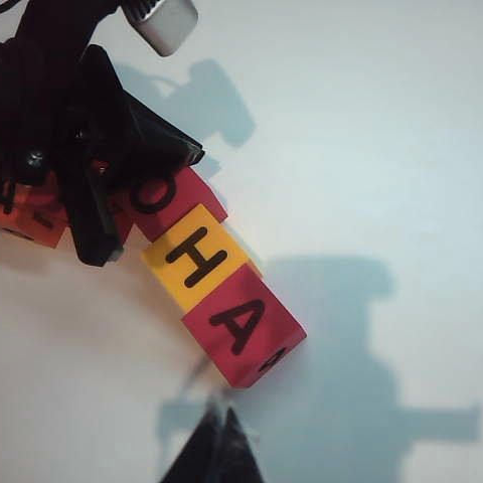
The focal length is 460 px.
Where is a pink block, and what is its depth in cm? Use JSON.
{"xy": [240, 324], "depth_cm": 26.0}
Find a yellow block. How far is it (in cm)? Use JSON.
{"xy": [195, 256], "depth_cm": 27.7}
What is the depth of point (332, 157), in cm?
33.8
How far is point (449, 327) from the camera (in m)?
0.29
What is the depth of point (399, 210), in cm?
31.9
